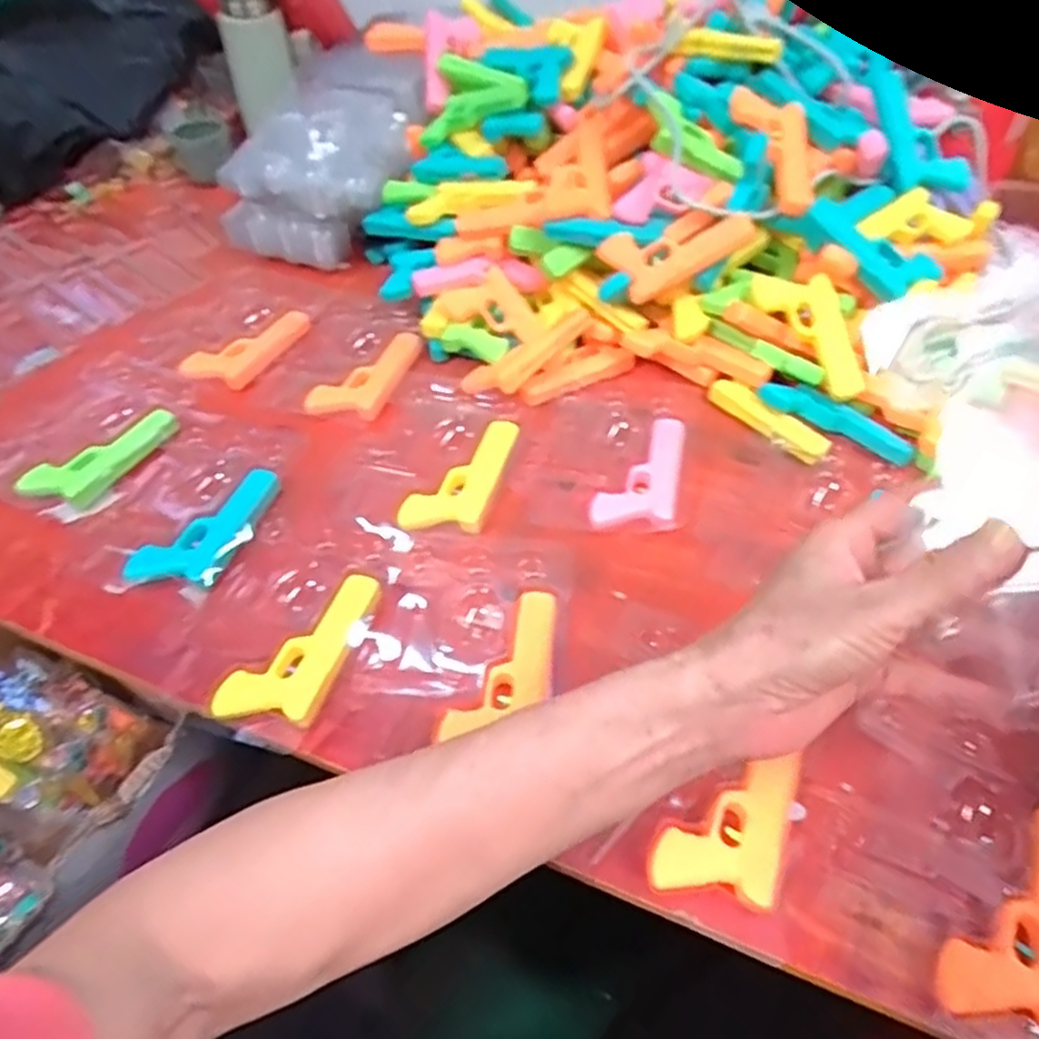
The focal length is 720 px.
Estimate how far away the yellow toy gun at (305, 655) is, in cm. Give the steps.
Edges: (214, 718), (378, 582)
Real size ≈ 14.0 cm
Size in the image = √((378 − 214)² + (718 − 582)²) = 213 px
Distance from the camera = focal length × real size ÷ size in the image = 720 × 14.0 ÷ 213 = 47.3 cm
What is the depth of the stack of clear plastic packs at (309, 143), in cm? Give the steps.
Edges: (400, 54), (263, 257)
Real size ≈ 27.6 cm
Size in the image = √((400 − 263)² + (257 − 54)²) = 245 px
Distance from the camera = focal length × real size ÷ size in the image = 720 × 27.6 ÷ 245 = 81.1 cm
